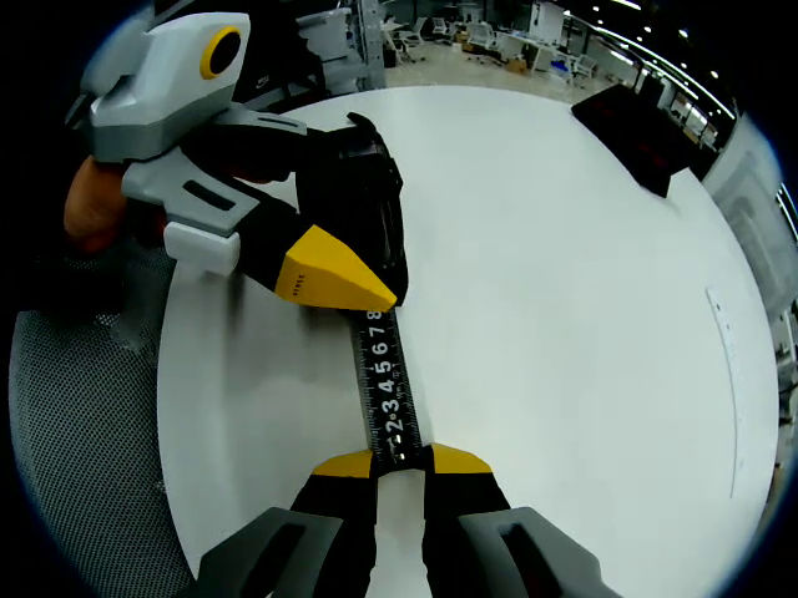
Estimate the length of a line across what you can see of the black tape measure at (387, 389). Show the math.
Physical span ≈ 2.3 cm
Opposite edges: (361, 395), (410, 385)
Apparent span = √((410 − 361)² + (395 − 385)²) = 50 px
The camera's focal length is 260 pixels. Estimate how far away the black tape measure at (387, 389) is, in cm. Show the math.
Depth = focal length × physical span ÷ apparent span = 260 × 2.3 ÷ 50 = 12.0 cm
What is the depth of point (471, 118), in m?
0.244
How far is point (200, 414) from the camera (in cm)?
13.4
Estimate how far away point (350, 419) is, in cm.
13.3
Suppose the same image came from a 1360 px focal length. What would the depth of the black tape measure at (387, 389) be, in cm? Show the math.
Depth = focal length × physical span ÷ apparent span = 1360 × 2.3 ÷ 50 = 62.6 cm
